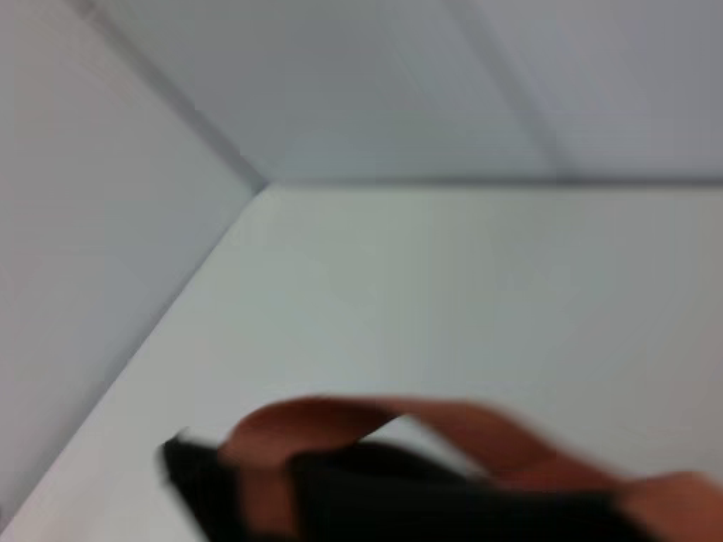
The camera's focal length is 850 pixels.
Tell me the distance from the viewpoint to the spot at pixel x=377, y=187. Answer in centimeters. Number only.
74.3
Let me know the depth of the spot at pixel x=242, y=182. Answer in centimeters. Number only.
89.7
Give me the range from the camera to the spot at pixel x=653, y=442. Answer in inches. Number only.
16.1
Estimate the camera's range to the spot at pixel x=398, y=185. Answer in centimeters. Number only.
72.1
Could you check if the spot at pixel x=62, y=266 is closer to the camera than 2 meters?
yep
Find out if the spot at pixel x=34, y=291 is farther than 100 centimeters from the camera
nope
